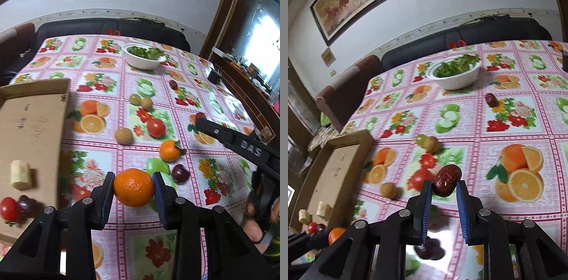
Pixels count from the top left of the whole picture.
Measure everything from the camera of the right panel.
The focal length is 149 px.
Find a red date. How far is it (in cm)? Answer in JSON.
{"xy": [447, 179], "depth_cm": 12.2}
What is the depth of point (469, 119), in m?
0.271
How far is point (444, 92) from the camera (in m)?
0.368
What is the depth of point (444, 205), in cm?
18.0
